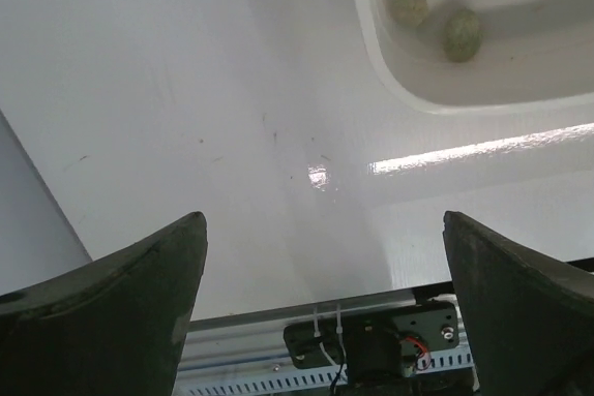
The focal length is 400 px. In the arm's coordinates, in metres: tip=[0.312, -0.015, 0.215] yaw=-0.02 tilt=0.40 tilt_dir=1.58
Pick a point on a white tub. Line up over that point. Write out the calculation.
White tub: pixel (565, 2)
Spot straight below the gripper: (330, 79)
Offset right in the picture: about 0.178 m
Offset up in the picture: about 0.059 m
Picture right, in the arm's axes = (cos(yaw), sin(yaw)) = (cos(-0.02), sin(-0.02)) = (1.000, -0.020)
Picture up, in the arm's axes = (-sin(yaw), cos(yaw)) = (0.020, 1.000)
Move = offset right * picture right + offset up * picture up = 0.178 * (1.000, -0.020) + 0.059 * (0.020, 1.000) = (0.179, 0.055) m
Target = tip + move = (0.312, -0.015) + (0.179, 0.055) = (0.491, 0.040) m
Distance to move = sqrt(0.179^2 + 0.055^2) = 0.187 m
Already lined up (within 0.02 m)? 0.187 >= 0.02, so no
